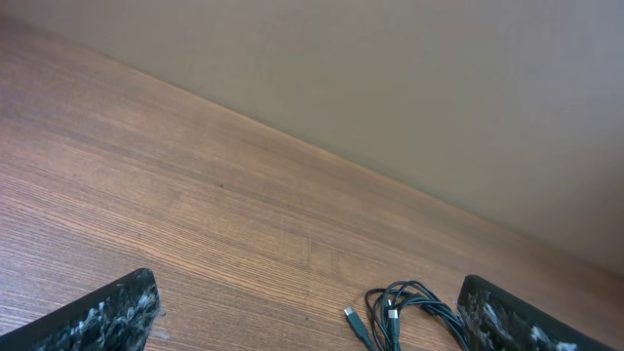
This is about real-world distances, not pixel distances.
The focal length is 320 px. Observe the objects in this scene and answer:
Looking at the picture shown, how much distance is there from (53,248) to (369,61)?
20.06 inches

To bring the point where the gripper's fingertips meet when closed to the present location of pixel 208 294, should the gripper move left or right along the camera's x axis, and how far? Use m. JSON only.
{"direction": "left", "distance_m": 0.089}

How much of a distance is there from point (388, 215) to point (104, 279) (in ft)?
1.328

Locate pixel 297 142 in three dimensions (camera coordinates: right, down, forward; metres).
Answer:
(-0.028, -0.064, 0.606)

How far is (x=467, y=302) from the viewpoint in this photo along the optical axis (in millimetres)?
91

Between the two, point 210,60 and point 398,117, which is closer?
point 210,60

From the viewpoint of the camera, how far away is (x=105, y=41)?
1.801 feet

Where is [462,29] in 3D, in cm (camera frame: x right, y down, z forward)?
(25.5, -24.9, 53.2)

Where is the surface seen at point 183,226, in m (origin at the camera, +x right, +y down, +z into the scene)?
(-0.131, 0.051, 0.320)

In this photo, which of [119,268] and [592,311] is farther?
[592,311]

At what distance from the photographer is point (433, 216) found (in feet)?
1.972

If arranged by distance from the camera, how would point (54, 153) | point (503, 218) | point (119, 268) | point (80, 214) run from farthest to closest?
point (503, 218)
point (54, 153)
point (80, 214)
point (119, 268)

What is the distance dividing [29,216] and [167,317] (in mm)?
143

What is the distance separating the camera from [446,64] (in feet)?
1.841

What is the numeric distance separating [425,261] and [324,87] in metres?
0.347

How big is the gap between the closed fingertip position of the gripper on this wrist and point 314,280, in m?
0.254

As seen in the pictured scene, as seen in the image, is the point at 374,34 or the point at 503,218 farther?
the point at 503,218

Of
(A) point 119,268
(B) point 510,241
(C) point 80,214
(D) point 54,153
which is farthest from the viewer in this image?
(B) point 510,241

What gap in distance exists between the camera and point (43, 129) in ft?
1.132

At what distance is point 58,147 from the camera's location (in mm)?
332

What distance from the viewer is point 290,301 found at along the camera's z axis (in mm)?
301

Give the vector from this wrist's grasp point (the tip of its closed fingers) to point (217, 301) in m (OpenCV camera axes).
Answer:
(-0.080, 0.074, 0.174)

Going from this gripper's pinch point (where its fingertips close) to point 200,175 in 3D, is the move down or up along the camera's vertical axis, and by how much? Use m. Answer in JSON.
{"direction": "up", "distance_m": 0.034}

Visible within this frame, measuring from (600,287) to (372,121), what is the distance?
61.8 cm

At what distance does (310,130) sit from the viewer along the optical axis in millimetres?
627

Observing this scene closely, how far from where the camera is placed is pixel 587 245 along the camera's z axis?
2.490ft
